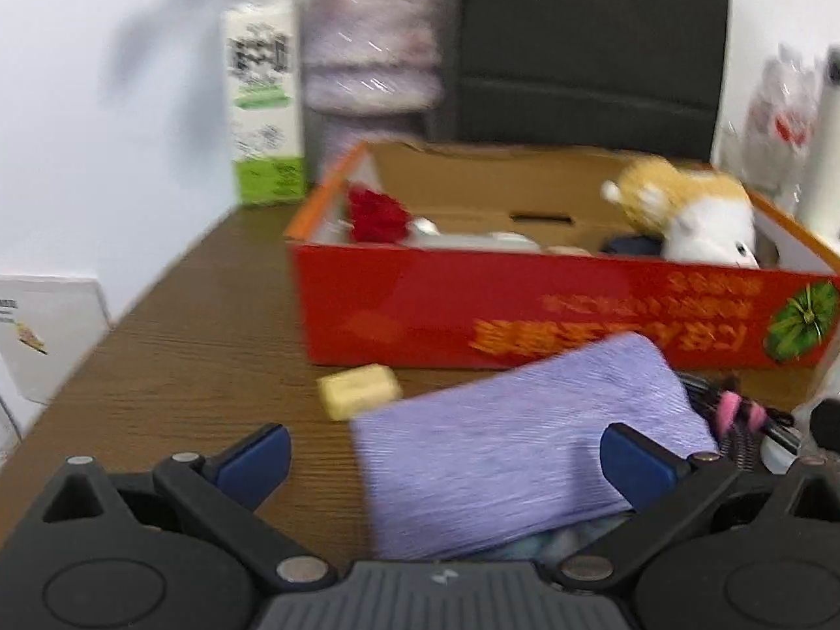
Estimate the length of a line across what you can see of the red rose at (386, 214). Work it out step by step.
True span ≈ 3.7 cm
Edges: (346, 213), (411, 216)
Apparent span = sqrt((411 - 346)^2 + (216 - 213)^2) = 65 px
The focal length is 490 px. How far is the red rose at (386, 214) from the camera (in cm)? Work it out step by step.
Depth = focal length * true span / apparent span = 490 * 3.7 / 65 = 27.9 cm
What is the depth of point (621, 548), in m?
0.064
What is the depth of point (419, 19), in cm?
37.8
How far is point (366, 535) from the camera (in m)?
0.168
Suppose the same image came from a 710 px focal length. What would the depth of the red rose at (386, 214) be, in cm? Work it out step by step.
Depth = focal length * true span / apparent span = 710 * 3.7 / 65 = 40.4 cm
